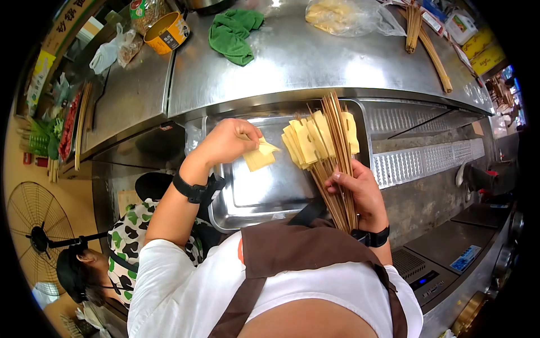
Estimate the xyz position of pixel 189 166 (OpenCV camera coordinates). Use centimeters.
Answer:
(-12.6, -0.8, 26.5)

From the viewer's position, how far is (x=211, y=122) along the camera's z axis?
0.378 metres

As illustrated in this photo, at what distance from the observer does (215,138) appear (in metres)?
0.273

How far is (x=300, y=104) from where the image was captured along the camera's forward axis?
47.0cm

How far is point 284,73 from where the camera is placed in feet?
1.005

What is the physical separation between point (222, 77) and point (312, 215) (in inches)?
13.23

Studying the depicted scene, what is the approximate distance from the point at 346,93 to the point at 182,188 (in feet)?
1.354

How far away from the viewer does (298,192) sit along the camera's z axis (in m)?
0.418

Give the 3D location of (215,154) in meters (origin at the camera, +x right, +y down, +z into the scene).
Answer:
(-0.082, -0.027, 0.269)

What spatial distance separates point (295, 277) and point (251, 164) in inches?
10.73

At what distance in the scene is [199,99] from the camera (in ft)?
1.050

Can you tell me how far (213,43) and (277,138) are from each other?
0.277m

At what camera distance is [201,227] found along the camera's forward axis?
642 mm

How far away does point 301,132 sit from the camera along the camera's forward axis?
1.103 ft

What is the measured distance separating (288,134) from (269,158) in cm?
7.0

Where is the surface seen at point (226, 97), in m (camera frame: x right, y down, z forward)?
(-0.080, -0.146, 0.317)

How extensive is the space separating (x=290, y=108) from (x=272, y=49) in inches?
7.27

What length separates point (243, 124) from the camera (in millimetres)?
297
